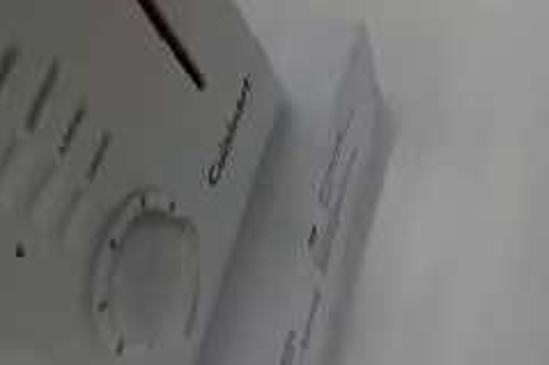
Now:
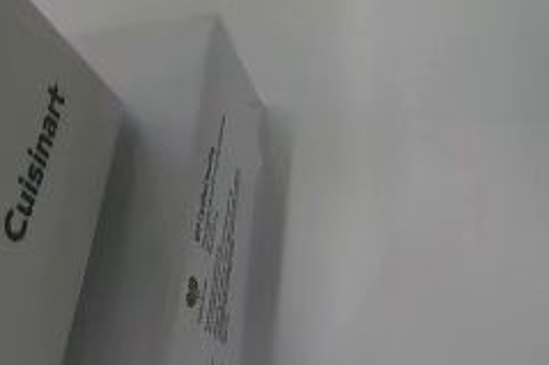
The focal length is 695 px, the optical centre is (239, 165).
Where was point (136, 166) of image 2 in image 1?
[285, 137]
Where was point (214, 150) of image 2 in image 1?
[342, 134]
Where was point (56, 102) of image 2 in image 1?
[246, 88]
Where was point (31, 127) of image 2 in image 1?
[230, 108]
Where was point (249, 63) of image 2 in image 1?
[374, 54]
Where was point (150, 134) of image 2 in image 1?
[298, 114]
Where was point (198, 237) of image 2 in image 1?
[321, 198]
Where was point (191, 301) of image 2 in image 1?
[310, 242]
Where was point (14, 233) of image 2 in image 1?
[213, 179]
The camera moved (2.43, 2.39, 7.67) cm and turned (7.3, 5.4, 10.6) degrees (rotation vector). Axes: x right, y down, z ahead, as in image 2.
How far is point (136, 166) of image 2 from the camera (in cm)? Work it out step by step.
Same point in image 1: (285, 137)
Lens distortion: small
Without the rotation = (285, 137) rotated by (-7.3, -5.4, -10.6) degrees = (222, 223)
Disparity in x = 222 - 136 = 86 px
Pixels from centre = 222 - 239 = -17 px
Depth = (focal length · move right - pixels from centre · move ahead) / disparity = (695 · 2.43 - (-17) · 7.67) / 86 = (1688.85 - (-130.39)) / 86 = 1819.24 / 86 = 21.2 cm
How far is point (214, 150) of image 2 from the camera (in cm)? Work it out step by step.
Same point in image 1: (342, 134)
Lens distortion: small
Without the rotation = (342, 134) rotated by (-7.3, -5.4, -10.6) degrees = (277, 210)
Disparity in x = 277 - 214 = 63 px
Pixels from centre = 277 - 239 = 38 px
Depth = (focal length · move right - pixels from centre · move ahead) / disparity = (695 · 2.43 - 38 · 7.67) / 63 = (1688.85 - 291.46) / 63 = 1397.39 / 63 = 22.2 cm
